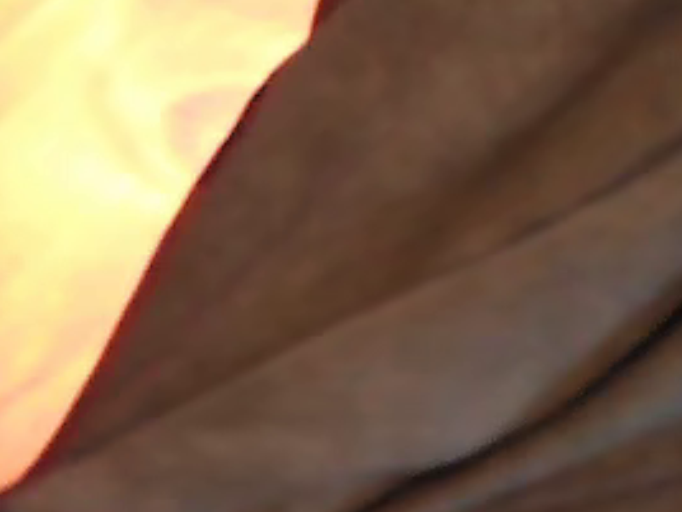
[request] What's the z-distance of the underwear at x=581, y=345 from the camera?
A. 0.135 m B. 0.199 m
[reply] A
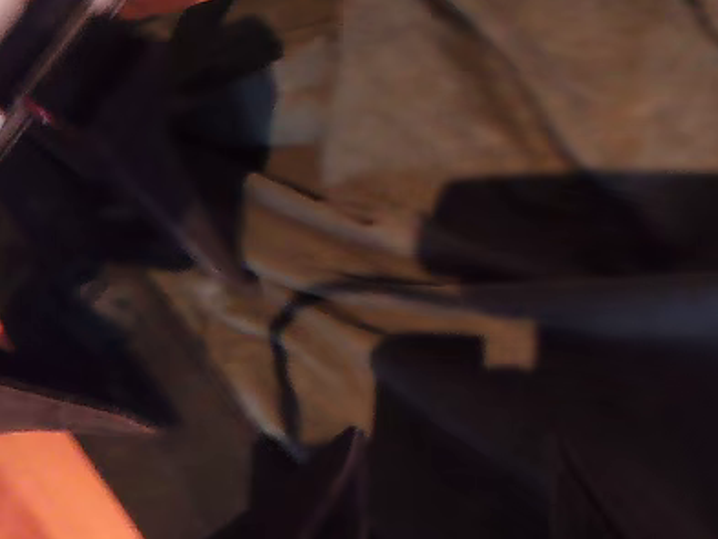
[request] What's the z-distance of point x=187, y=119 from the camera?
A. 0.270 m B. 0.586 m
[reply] A
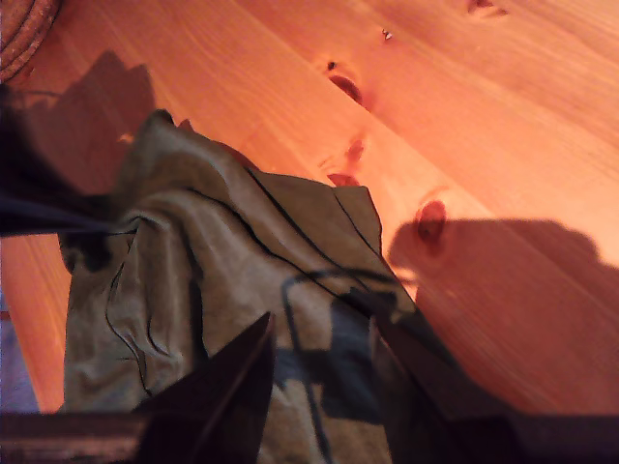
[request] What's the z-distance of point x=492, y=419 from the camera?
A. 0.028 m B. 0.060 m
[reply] B
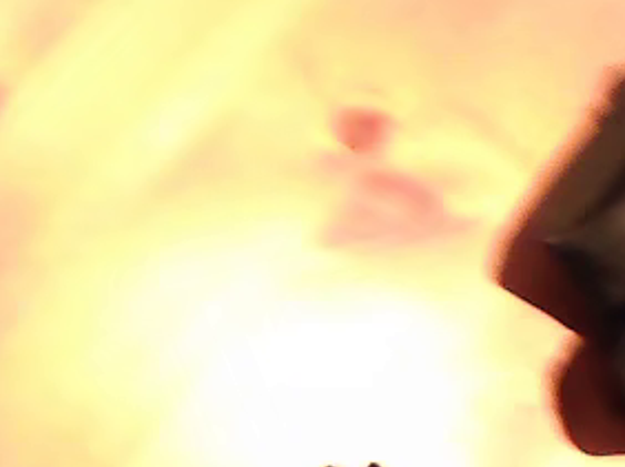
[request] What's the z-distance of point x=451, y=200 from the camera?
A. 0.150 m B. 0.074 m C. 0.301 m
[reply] C
